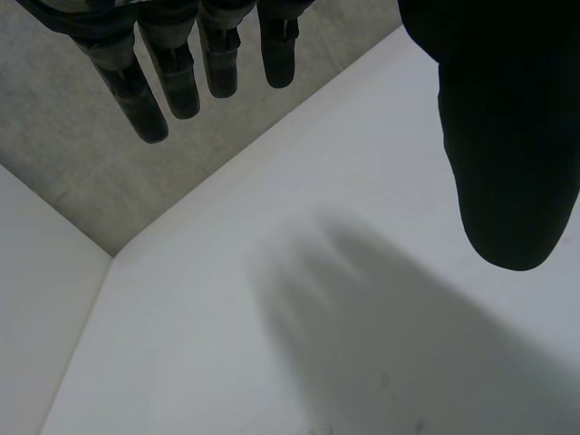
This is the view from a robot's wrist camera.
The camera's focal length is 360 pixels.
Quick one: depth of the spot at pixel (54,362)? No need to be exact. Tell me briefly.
The camera is separated from the spot at pixel (54,362) by 16 inches.
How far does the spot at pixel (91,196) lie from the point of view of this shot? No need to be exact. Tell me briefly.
The range from the camera to the spot at pixel (91,196) is 25 inches.
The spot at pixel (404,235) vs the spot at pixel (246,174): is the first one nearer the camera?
yes
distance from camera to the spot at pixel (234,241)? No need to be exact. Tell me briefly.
The estimated depth of the spot at pixel (234,241) from the camera is 15 inches.
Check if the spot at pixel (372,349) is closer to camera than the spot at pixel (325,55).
yes
